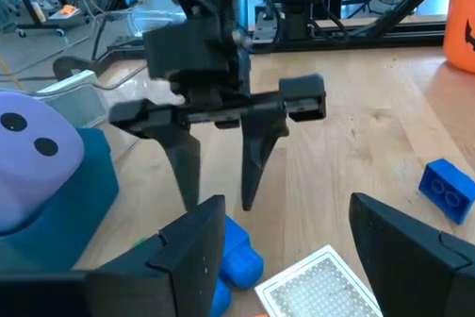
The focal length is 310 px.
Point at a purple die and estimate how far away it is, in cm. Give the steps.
Position in the image: (17, 141)
Opposite edges: (18, 93), (18, 225)
Size in the image = 225 − 93 = 132 px
Real size ≈ 9.9 cm
Distance from the camera = focal length × real size ÷ size in the image = 310 × 9.9 ÷ 132 = 23.2 cm
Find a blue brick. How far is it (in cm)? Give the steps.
Position in the image: (449, 186)
Opposite edges: (424, 171), (471, 206)
Size in the image = √((471 − 424)² + (206 − 171)²) = 59 px
Real size ≈ 4.7 cm
Distance from the camera = focal length × real size ÷ size in the image = 310 × 4.7 ÷ 59 = 24.7 cm
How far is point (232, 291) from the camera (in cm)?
22.5
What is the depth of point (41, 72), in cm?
273.7
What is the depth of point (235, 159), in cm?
34.4
